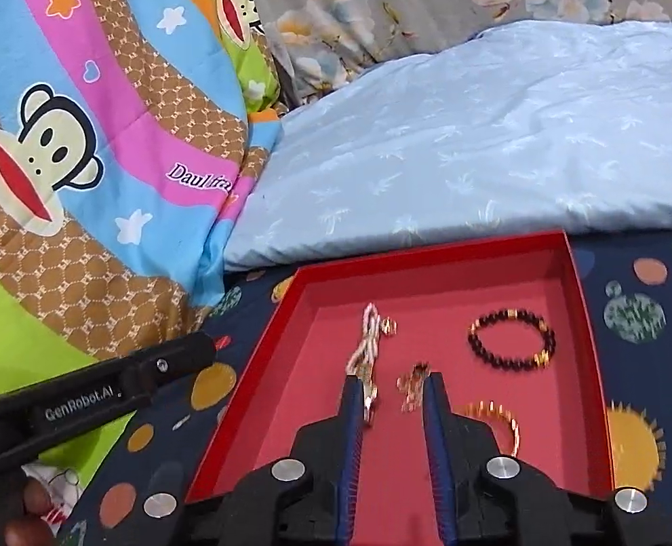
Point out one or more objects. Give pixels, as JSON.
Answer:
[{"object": "small gold chain", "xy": [412, 383]}]

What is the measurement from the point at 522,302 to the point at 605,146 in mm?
253

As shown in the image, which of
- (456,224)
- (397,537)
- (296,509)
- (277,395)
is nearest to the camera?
(296,509)

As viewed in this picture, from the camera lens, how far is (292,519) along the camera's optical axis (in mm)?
70

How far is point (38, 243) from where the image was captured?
0.433 metres

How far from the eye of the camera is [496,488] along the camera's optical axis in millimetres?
69

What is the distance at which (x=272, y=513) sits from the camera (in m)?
0.067

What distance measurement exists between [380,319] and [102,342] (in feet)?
1.028

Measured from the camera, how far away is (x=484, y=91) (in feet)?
2.253

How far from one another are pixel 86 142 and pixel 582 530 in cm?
66.5

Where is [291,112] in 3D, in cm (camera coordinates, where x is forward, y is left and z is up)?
(100.5, 11.9, 40.3)

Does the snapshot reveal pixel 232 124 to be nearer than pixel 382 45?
Yes

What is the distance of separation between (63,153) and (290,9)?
798mm

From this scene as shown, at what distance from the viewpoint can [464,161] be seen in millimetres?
479

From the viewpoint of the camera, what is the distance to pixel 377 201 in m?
0.472

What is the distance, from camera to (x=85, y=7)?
0.521 m

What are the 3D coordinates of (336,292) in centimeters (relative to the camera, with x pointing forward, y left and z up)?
(39.4, -0.1, -1.8)

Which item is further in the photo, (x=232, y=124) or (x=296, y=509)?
(x=232, y=124)
